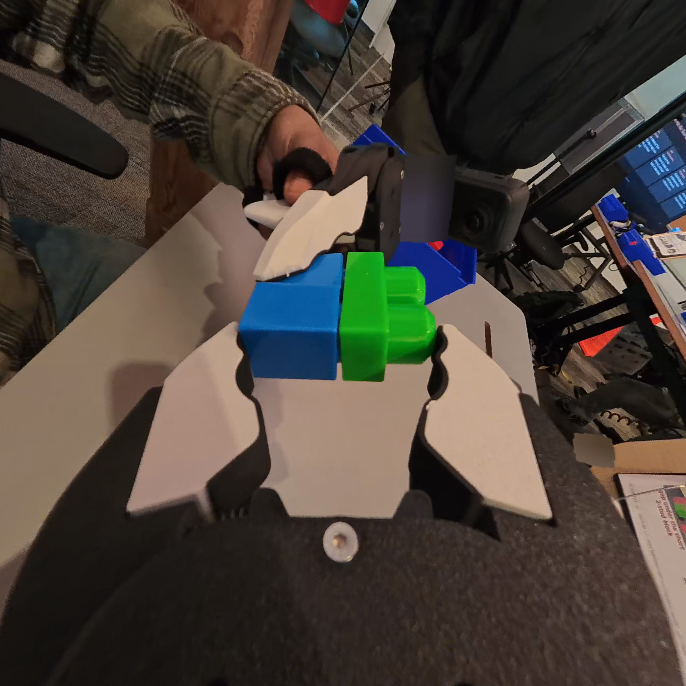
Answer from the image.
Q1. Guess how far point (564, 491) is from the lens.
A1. Depth: 6.2 centimeters.

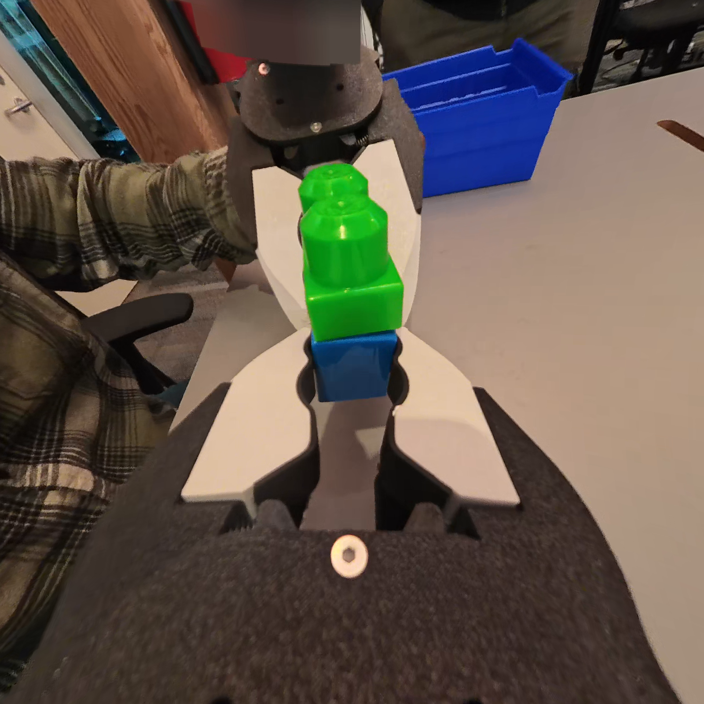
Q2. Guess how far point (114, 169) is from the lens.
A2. Depth: 30.2 centimeters.

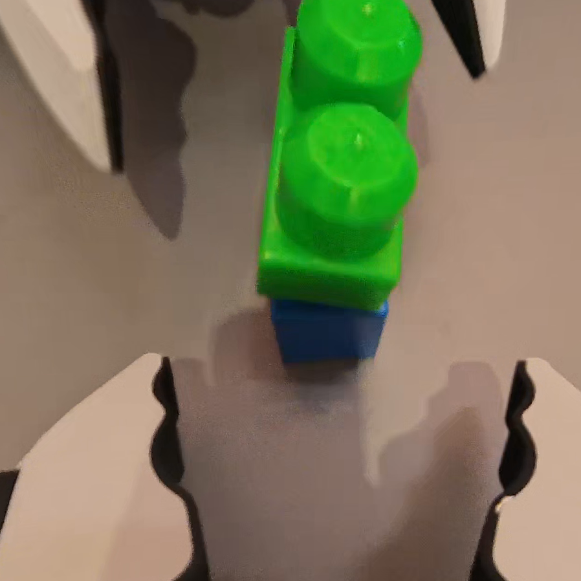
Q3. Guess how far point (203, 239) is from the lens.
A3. Depth: 19.4 centimeters.

